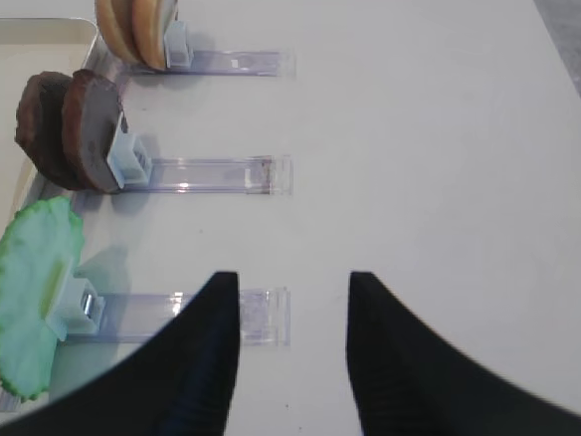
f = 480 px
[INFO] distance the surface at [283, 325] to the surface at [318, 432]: 0.071 m.
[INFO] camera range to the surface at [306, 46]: 0.516 m.
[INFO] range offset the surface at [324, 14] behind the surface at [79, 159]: 0.221 m.
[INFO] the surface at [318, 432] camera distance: 0.296 m.
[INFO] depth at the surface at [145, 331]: 0.332 m.
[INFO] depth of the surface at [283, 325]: 0.334 m.
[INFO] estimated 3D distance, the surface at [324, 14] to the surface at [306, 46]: 0.064 m.
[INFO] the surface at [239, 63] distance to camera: 0.499 m.
